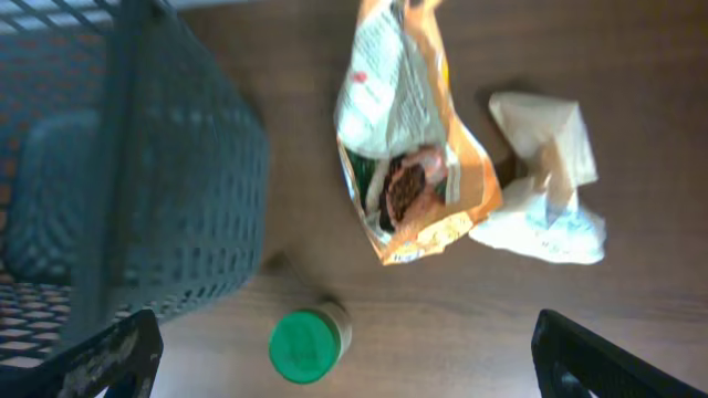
alignment move for the green-lidded jar?
Answer:
Needs 3.8 centimeters to the left and 18.6 centimeters down to point at the green-lidded jar.
Which way is the snack bag near (542,226) from the gripper, left or right?
Answer:
The snack bag near (542,226)? right.
Report the depth value at the snack bag near (542,226).
Answer:
Close to 33.9 centimeters.
How deep is the green-lidded jar relative to the fingertips, in the gripper's pointing direction?
Answer:
Approximately 17.6 centimeters.
